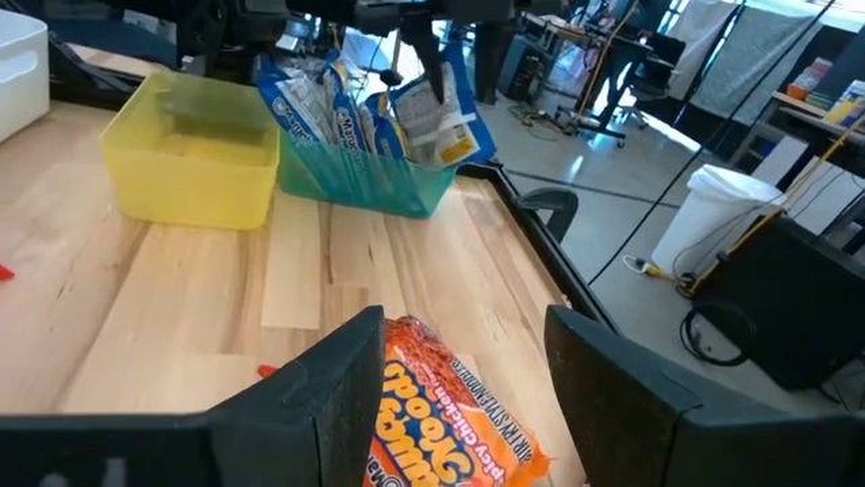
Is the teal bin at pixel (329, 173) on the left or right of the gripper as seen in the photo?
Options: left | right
left
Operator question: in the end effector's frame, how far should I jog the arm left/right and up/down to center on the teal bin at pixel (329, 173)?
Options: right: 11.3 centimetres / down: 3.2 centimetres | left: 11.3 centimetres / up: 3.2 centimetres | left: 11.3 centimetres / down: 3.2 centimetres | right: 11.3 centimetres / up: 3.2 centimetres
left: 11.3 centimetres / down: 3.2 centimetres
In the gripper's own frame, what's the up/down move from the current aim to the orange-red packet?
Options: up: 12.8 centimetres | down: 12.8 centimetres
down: 12.8 centimetres
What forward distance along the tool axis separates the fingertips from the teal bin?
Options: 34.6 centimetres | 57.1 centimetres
34.6 centimetres
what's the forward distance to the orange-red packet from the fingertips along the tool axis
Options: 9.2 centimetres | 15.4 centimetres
9.2 centimetres
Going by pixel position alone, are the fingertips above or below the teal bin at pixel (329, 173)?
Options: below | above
below
